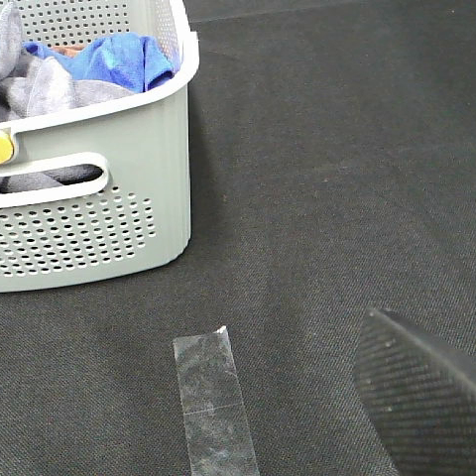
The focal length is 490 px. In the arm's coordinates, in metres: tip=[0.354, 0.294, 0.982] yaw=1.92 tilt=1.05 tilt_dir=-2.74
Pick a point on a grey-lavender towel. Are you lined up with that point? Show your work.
Grey-lavender towel: at (42, 91)
Where the gripper would land if lowered vertically: below the picture
Gap right in the picture: about -0.124 m
Gap up in the picture: about 0.321 m
Picture right, in the arm's axes = (cos(yaw), sin(yaw)) = (cos(1.92), sin(1.92)) = (-0.342, 0.940)
Picture up, in the arm's axes = (-sin(yaw), cos(yaw)) = (-0.940, -0.342)
Move = gap right * picture right + gap up * picture up = -0.124 * (-0.342, 0.940) + 0.321 * (-0.940, -0.342) = (-0.259, -0.226) m
Goal = tip + move = (0.354, 0.294) + (-0.259, -0.226) = (0.095, 0.068) m
Distance to move = sqrt((-0.259)^2 + (-0.226)^2) = 0.344 m
Lined up (within 0.02 m)? 0.344 >= 0.02, so no
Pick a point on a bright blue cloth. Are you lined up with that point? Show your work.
Bright blue cloth: at (121, 55)
Where the gripper would land if lowered vertically: below the picture
Gap right in the picture: about -0.058 m
Gap up in the picture: about 0.400 m
Picture right, in the arm's axes = (cos(yaw), sin(yaw)) = (cos(1.92), sin(1.92)) = (-0.342, 0.940)
Picture up, in the arm's axes = (-sin(yaw), cos(yaw)) = (-0.940, -0.342)
Move = gap right * picture right + gap up * picture up = -0.058 * (-0.342, 0.940) + 0.400 * (-0.940, -0.342) = (-0.356, -0.191) m
Goal = tip + move = (0.354, 0.294) + (-0.356, -0.191) = (-0.002, 0.103) m
Distance to move = sqrt((-0.356)^2 + (-0.191)^2) = 0.404 m
Lined up (within 0.02 m)? 0.404 >= 0.02, so no
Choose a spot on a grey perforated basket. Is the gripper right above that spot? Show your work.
Grey perforated basket: at (52, 233)
Where the gripper would land if lowered vertically: below the picture
Gap right in the picture: about -0.097 m
Gap up in the picture: about 0.170 m
Picture right, in the arm's axes = (cos(yaw), sin(yaw)) = (cos(1.92), sin(1.92)) = (-0.342, 0.940)
Picture up, in the arm's axes = (-sin(yaw), cos(yaw)) = (-0.940, -0.342)
Move = gap right * picture right + gap up * picture up = -0.097 * (-0.342, 0.940) + 0.170 * (-0.940, -0.342) = (-0.127, -0.149) m
Goal = tip + move = (0.354, 0.294) + (-0.127, -0.149) = (0.227, 0.145) m
Distance to move = sqrt((-0.127)^2 + (-0.149)^2) = 0.196 m
Lined up (within 0.02 m)? 0.196 >= 0.02, so no
